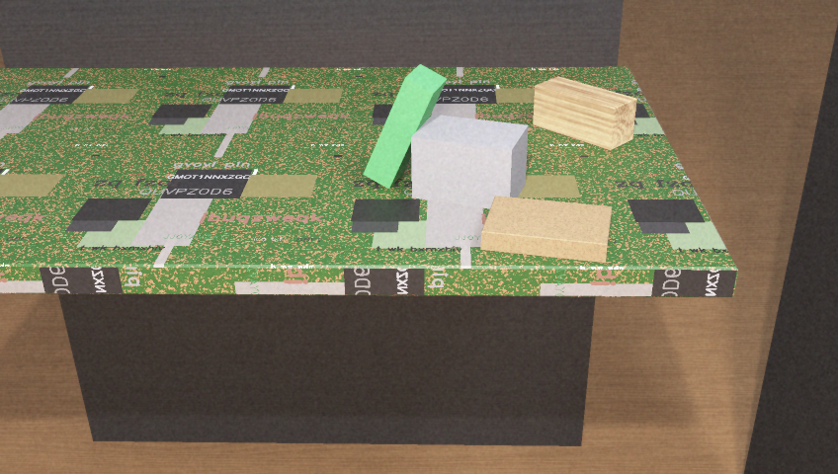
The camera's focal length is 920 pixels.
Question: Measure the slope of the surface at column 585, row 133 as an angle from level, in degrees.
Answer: approx. 90°

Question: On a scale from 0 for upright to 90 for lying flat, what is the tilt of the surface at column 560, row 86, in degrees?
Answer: approx. 89°

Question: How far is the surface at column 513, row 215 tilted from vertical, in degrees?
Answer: approx. 90°

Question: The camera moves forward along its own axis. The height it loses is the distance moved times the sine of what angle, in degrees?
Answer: approx. 29°

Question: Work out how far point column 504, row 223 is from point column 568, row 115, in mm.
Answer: approx. 253 mm

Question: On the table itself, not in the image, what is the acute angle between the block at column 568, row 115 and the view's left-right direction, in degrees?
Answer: approx. 45°

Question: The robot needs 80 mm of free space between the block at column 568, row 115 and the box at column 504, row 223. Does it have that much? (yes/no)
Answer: yes

